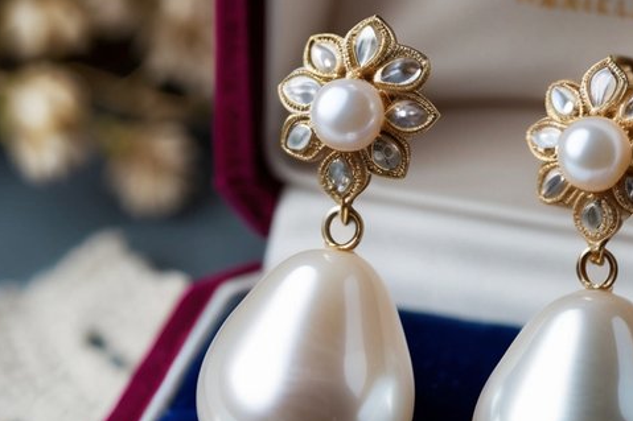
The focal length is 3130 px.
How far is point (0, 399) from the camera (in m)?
0.295
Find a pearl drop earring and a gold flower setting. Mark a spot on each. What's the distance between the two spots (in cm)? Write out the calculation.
Pearl drop earring: at (587, 341), depth: about 24.5 cm
Gold flower setting: at (356, 107), depth: about 24.9 cm
Difference across the image: about 2.6 cm
Depth difference = 24.9 - 24.5 = 0.4 cm
Distance = sqrt(difference across the image^2 + depth difference^2) = sqrt(2.6^2 + 0.4^2) = 2.6 cm
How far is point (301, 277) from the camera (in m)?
0.250
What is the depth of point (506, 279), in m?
0.284
